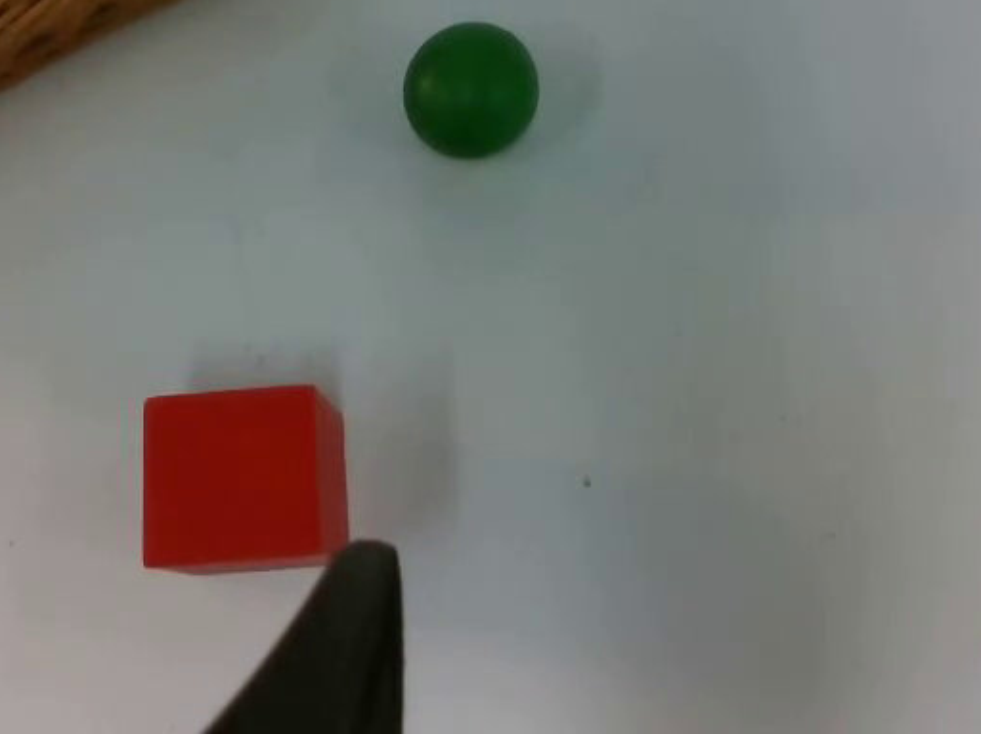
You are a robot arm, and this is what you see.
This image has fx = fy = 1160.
**Compared to 9 centimetres, is the green ball wider?**
Nope.

**Looking at this photo, what's the depth of the red cube? Give it in cm. Tell me briefly.**
31.7 centimetres.

**Find the distance between the green ball and the camera. Give it in cm. Tell me briefly.**
35.9 centimetres from the camera.

